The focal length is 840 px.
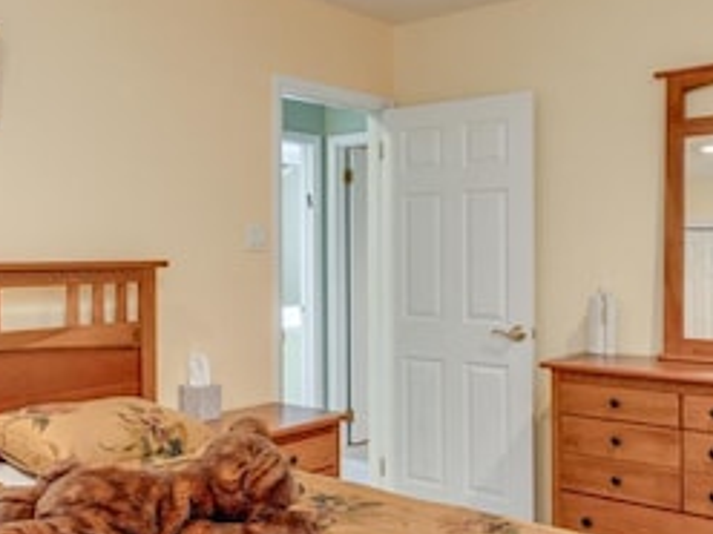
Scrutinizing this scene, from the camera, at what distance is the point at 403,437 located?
4.32m

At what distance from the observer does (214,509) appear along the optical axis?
6.12ft

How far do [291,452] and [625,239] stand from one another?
1.75m

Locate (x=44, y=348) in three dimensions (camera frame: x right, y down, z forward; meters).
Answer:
(-1.01, 0.26, 2.64)

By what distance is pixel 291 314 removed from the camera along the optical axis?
5.68 m

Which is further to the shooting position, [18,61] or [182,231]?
[182,231]

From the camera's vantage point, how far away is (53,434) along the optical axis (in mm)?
2317

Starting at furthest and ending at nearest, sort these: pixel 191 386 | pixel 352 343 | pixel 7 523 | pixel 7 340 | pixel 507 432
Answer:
pixel 352 343, pixel 507 432, pixel 191 386, pixel 7 340, pixel 7 523

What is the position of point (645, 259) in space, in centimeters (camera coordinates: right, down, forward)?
(121, -3, 371)

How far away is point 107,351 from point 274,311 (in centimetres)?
96

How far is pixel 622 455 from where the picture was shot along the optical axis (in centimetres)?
332

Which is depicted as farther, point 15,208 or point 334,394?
point 334,394

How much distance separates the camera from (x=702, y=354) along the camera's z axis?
3493mm

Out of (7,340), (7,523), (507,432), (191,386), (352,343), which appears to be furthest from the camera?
(352,343)

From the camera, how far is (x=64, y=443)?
7.54ft

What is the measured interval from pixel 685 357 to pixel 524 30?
1.64 metres

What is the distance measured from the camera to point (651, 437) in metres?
3.25

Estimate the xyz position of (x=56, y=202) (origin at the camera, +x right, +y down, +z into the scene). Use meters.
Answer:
(-1.04, -0.22, 2.80)

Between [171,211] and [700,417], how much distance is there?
2.09 meters

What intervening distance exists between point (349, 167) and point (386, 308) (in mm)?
1602

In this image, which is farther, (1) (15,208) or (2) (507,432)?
(2) (507,432)

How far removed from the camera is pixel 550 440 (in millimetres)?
3728

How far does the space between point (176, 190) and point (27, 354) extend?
94 cm
